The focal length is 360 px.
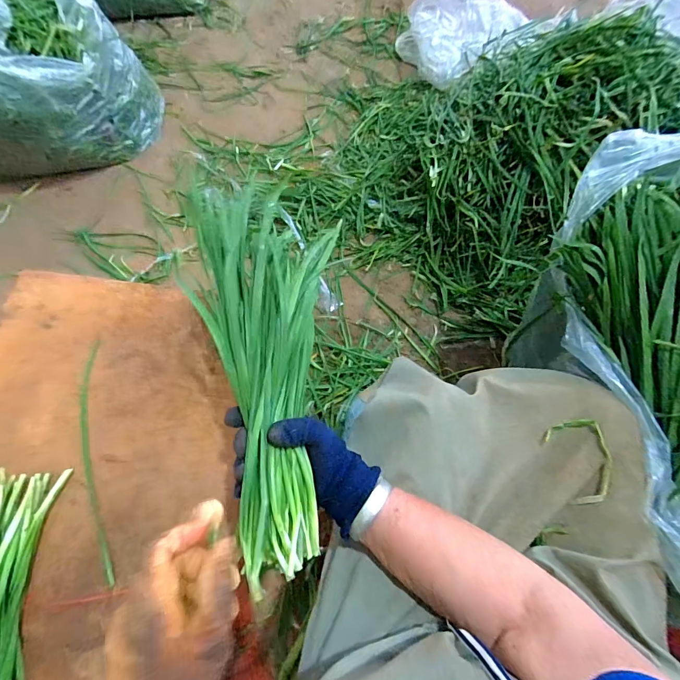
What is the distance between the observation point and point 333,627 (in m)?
0.339

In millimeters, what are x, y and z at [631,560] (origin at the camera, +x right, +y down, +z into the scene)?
(271, 205, 339)

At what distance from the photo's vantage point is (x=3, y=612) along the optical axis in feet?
1.220

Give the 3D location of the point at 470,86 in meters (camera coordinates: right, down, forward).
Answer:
(0.331, -0.643, 0.923)

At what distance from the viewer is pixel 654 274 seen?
0.423 m

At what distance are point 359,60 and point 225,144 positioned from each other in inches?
22.30

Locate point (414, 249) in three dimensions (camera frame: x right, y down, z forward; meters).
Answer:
(0.193, -0.236, 0.948)

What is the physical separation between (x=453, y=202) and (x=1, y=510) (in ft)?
3.134

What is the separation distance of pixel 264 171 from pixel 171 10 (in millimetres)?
783

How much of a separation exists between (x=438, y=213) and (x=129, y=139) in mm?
876

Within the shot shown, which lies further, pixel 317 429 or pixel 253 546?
pixel 317 429

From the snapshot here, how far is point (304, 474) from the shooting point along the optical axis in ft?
1.111

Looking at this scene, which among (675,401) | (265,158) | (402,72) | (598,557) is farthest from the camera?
(402,72)

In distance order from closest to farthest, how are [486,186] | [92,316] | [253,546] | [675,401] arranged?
[253,546] → [675,401] → [92,316] → [486,186]

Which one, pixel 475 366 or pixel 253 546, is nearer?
pixel 253 546

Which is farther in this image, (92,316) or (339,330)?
(339,330)

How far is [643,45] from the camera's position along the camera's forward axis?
0.728 metres

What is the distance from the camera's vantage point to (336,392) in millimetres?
815

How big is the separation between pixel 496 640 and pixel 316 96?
1.343 m

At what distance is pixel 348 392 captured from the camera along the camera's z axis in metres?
0.816

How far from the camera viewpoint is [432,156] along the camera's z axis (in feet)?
2.879

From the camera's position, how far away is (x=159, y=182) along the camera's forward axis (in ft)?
3.373

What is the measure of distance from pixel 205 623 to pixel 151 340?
38.1 centimetres
